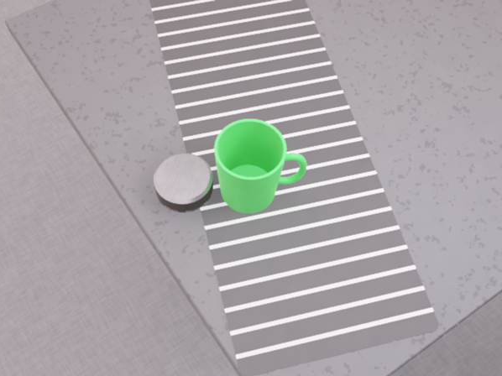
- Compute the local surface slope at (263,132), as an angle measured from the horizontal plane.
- 87°.
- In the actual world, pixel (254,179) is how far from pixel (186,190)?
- 0.12 m.
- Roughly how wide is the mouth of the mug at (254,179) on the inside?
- 0.09 m.
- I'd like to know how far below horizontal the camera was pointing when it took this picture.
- 60°.
